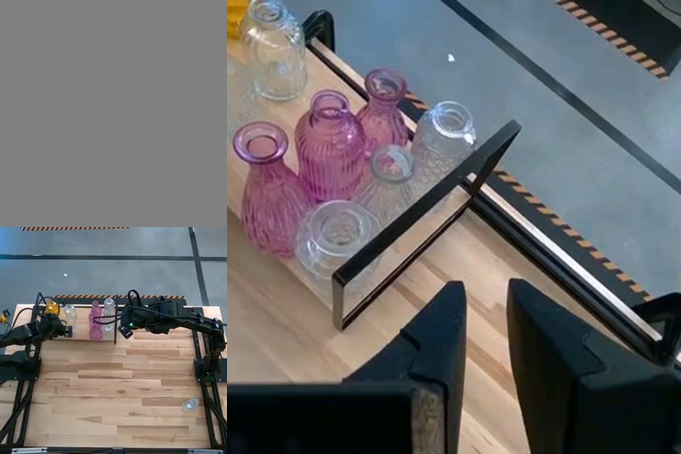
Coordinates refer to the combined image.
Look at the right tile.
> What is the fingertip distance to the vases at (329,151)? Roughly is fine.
approx 0.27 m
